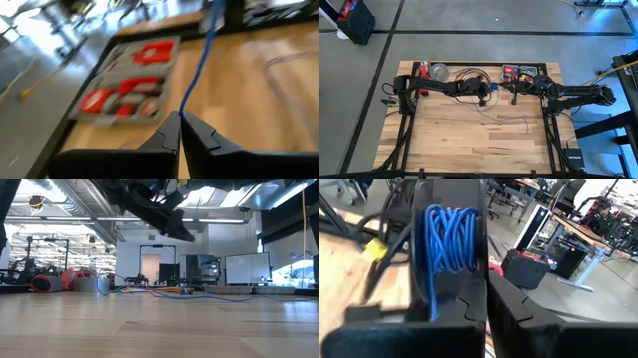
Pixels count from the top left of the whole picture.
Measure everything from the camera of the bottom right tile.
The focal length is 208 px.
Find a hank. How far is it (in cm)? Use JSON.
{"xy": [450, 237], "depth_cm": 11.4}
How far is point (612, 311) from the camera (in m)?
2.914
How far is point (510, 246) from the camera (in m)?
3.623
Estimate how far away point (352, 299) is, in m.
0.444
